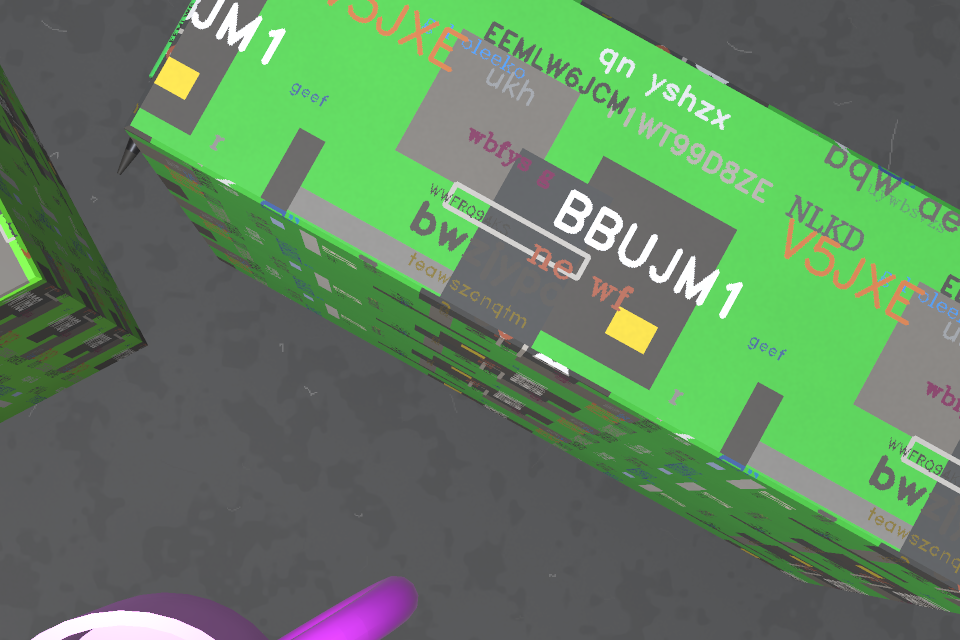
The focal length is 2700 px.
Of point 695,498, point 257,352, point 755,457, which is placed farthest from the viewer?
point 257,352

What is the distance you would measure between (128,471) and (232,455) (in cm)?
2.5

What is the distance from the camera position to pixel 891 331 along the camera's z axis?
42.3cm

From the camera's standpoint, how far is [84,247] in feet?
2.00

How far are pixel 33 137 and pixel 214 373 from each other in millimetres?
72

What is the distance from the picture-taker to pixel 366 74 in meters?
0.42

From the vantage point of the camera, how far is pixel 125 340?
61.7cm

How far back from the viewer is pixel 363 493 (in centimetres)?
65.3

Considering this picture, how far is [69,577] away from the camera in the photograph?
25.58 inches

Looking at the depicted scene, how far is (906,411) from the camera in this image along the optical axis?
422mm

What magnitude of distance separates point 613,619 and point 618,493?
0.03 metres

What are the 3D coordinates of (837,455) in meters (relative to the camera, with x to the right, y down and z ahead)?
(0.056, 0.021, 0.422)

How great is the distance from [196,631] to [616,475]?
0.13 metres

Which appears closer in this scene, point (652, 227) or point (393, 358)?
point (652, 227)

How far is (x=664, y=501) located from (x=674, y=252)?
21.6 centimetres

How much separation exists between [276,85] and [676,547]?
10.32 inches

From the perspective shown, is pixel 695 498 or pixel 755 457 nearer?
pixel 755 457

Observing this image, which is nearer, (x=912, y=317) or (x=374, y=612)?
(x=912, y=317)

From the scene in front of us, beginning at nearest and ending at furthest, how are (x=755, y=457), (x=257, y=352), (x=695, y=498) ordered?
(x=755, y=457)
(x=695, y=498)
(x=257, y=352)

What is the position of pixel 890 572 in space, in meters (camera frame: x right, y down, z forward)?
(0.070, 0.043, 0.462)

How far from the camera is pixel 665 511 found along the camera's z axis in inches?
25.81

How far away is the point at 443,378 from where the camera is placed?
63.0cm

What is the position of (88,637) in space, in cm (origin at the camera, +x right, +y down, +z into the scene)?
(-9.3, 7.6, 64.5)
